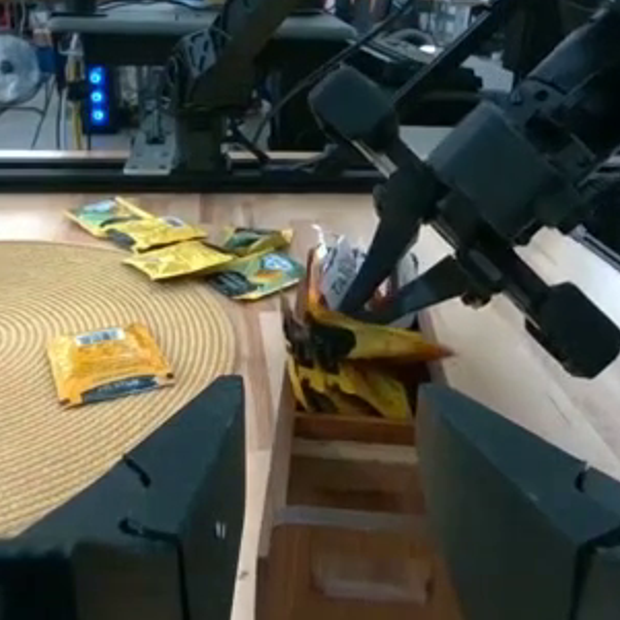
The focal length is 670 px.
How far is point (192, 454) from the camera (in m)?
0.078
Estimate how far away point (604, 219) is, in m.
0.813
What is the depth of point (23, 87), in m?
3.442
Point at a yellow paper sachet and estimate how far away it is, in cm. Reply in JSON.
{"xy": [106, 361], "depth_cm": 41.3}
